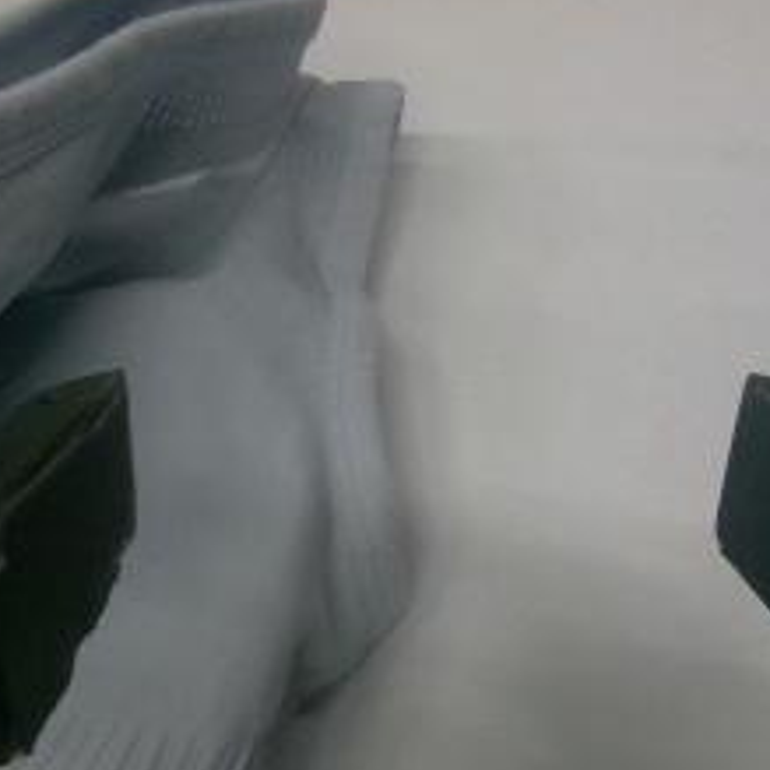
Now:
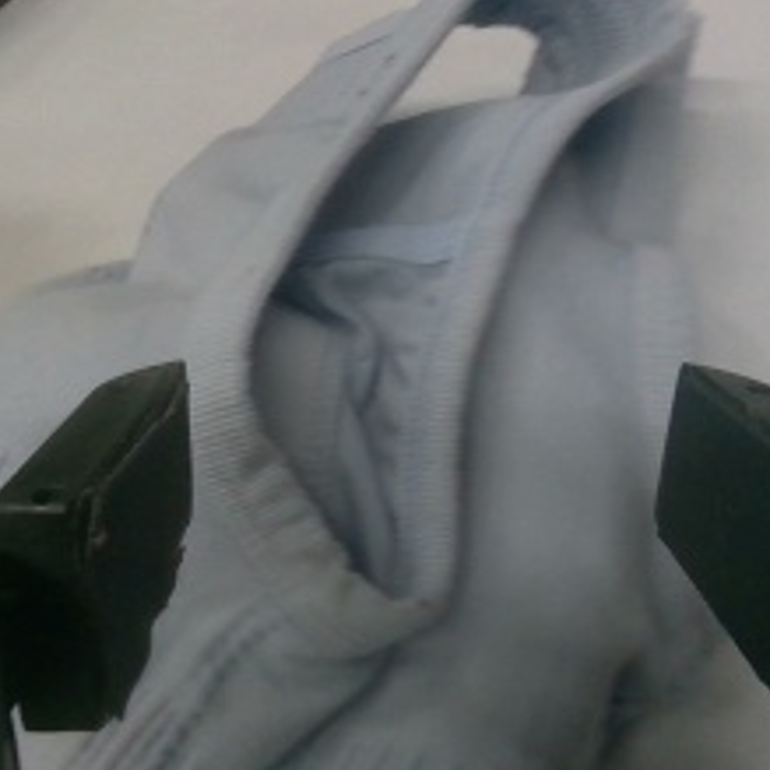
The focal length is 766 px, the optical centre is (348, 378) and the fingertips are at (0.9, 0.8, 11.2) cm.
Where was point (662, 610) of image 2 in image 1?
[335, 596]
